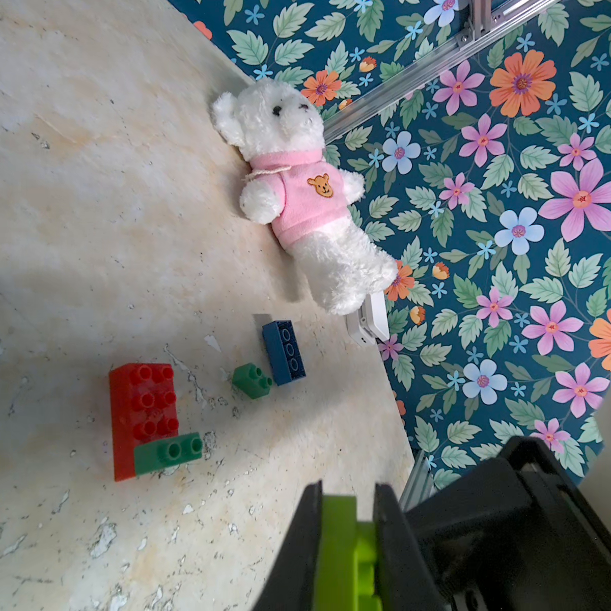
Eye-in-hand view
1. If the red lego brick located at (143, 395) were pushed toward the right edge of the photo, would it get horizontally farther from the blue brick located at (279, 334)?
no
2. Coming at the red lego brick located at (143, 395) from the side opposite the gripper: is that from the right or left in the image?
left
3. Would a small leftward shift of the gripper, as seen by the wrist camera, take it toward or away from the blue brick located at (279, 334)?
toward
